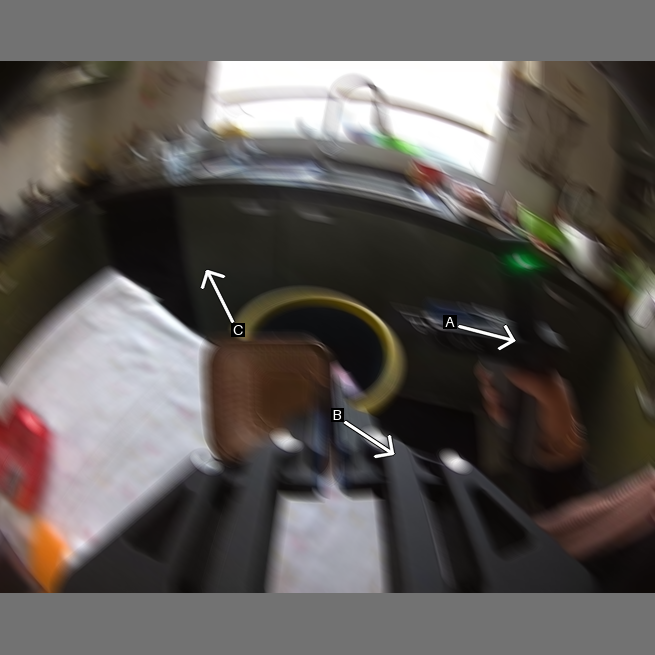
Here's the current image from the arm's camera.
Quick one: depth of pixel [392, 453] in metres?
0.068m
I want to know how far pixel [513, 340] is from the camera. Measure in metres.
0.154m
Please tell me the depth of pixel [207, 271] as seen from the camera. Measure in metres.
0.835m
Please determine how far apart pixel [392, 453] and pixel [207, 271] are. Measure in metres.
0.925m
